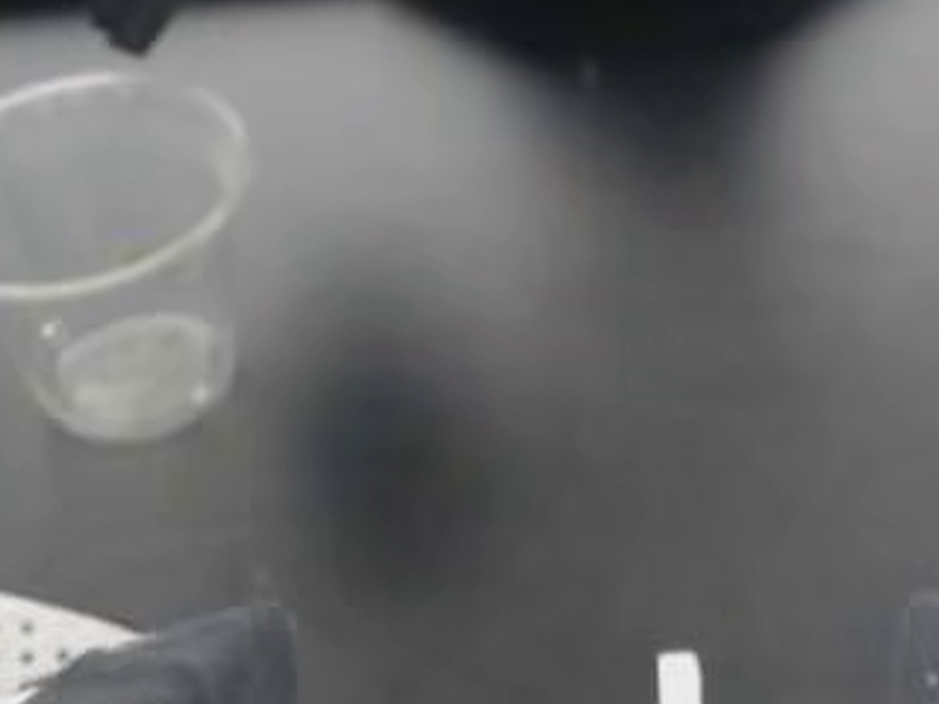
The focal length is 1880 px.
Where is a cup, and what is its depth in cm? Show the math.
Location: (72, 207)
Edges: (55, 420), (77, 79)
Apparent size = √((77 - 55)² + (420 - 79)²) = 342 px
True size ≈ 9.0 cm
Distance = focal length · true size / apparent size = 1880 · 9.0 / 342 = 49.5 cm
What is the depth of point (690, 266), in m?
0.531
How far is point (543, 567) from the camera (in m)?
0.464
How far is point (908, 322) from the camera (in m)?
0.510
